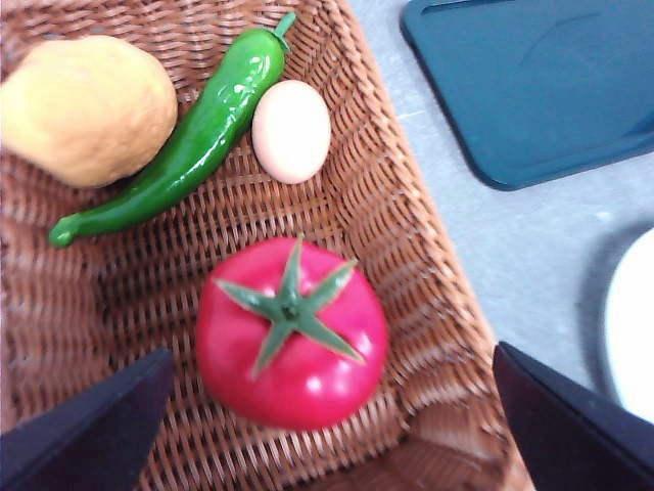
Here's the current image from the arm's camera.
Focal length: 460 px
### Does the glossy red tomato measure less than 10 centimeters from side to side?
yes

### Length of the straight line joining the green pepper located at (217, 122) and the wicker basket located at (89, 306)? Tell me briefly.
Just about 11.4 centimeters.

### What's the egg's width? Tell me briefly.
4.2 centimeters

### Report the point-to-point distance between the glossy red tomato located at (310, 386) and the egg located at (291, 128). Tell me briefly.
Just about 13.6 centimeters.

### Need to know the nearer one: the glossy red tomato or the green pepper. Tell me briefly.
The glossy red tomato is closest.

